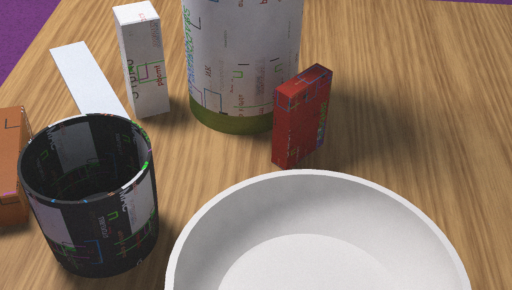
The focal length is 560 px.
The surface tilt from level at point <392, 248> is 47 degrees.
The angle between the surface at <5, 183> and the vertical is 90 degrees.
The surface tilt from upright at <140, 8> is 90 degrees.
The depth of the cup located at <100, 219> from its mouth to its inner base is 5.2 cm.
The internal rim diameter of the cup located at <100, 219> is 5.5 cm.
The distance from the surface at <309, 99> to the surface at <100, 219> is 12.5 cm.
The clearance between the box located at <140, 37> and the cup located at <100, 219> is 6.1 cm.
